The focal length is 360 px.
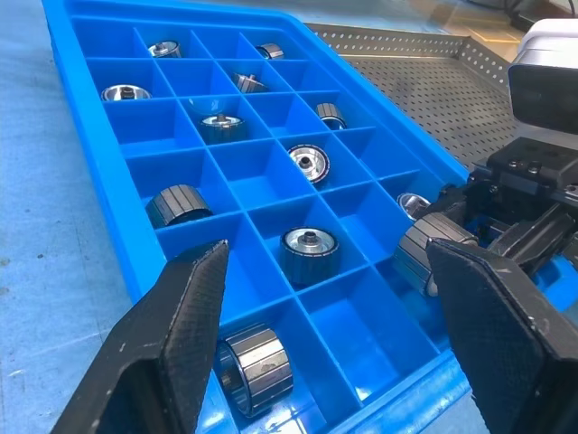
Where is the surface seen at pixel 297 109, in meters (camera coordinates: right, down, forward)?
(0.006, -0.093, 0.307)

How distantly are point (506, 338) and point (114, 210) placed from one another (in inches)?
6.08

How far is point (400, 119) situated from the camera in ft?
0.95

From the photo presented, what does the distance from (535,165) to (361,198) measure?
108 mm

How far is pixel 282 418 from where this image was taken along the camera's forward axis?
0.16m

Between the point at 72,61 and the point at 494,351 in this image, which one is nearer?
the point at 494,351

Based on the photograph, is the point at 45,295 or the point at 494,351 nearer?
the point at 494,351

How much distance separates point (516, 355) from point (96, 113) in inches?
8.73

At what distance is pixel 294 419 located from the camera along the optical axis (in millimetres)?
164

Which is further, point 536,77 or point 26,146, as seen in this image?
point 26,146

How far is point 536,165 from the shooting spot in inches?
7.18

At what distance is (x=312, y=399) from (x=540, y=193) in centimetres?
15.5

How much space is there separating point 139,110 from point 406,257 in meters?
0.20

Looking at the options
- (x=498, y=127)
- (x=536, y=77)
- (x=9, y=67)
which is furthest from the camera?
(x=498, y=127)

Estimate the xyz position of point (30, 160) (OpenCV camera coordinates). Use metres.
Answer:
(-0.171, -0.037, 0.228)

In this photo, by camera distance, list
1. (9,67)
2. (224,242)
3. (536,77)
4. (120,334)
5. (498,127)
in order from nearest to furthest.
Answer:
(120,334) → (224,242) → (536,77) → (9,67) → (498,127)

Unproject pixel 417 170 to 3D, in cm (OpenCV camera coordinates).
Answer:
(9.9, -3.6, 27.5)

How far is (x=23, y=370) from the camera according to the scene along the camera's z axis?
15.1 centimetres

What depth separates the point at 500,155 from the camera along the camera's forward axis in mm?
198

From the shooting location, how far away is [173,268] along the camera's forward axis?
0.08 m

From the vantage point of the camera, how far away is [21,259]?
18.3 centimetres

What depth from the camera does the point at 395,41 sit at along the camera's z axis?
1.792ft

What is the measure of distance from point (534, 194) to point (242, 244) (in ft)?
0.52
